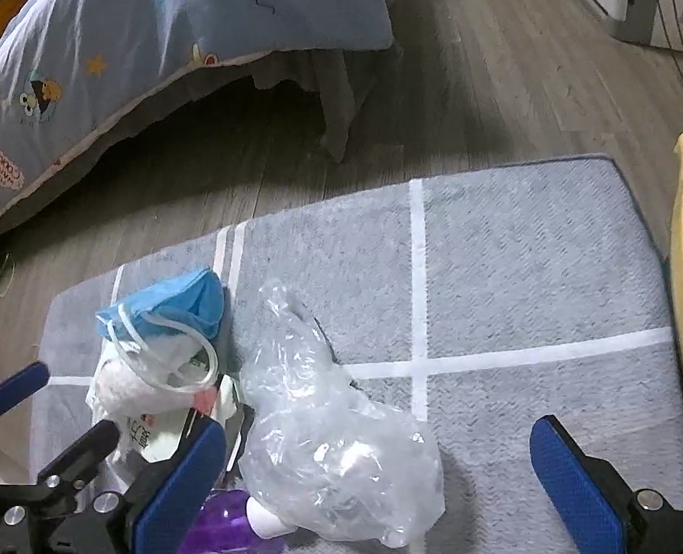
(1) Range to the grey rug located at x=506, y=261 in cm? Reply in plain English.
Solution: Its depth is about 17.5 cm.
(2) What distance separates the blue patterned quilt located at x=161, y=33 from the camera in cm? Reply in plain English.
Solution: The depth is 40.7 cm.
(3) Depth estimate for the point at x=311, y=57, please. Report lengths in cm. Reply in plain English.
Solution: That's 47.4 cm.
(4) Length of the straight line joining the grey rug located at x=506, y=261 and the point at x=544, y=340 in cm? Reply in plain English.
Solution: Roughly 4.4 cm.
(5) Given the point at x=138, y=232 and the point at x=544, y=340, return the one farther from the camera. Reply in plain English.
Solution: the point at x=138, y=232
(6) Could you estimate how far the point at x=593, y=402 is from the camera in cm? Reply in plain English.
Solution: Estimated at 13.2 cm.
